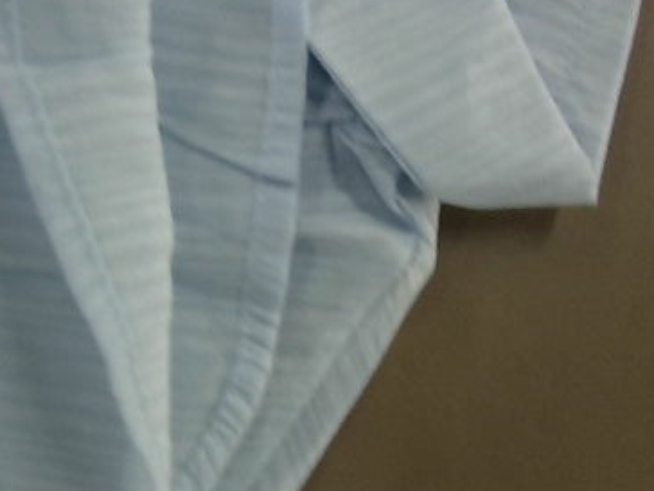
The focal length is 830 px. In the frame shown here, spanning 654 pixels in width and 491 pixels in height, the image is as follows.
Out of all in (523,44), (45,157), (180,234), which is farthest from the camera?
(523,44)

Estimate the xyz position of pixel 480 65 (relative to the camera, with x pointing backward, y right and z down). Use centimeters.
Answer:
(-20.4, 3.8, -4.4)

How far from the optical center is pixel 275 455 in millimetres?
196

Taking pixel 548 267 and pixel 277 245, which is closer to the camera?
pixel 277 245

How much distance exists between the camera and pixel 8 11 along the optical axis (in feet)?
0.55

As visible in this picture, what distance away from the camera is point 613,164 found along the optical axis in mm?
219

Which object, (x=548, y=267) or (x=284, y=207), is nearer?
(x=284, y=207)

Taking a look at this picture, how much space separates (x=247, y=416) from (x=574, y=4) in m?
0.13

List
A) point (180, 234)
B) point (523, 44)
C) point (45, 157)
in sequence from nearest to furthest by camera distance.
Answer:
point (45, 157), point (180, 234), point (523, 44)

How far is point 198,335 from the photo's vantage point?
19.0cm

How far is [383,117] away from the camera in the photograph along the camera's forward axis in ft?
0.64

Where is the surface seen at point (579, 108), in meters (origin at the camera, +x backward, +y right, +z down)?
(-0.211, 0.064, -0.035)

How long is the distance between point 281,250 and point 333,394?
0.04 metres

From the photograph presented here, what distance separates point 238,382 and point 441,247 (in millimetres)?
61

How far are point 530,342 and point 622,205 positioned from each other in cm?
4.4

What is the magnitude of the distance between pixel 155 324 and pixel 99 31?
63 mm

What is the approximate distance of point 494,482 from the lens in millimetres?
211

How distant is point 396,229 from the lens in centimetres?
20.1

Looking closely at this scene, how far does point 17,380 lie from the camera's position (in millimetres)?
180

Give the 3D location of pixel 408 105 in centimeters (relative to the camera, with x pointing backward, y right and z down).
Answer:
(-19.7, 1.9, -3.3)

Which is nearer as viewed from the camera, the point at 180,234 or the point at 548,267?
the point at 180,234

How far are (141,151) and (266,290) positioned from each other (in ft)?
0.14

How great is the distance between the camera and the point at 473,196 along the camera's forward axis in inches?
7.86
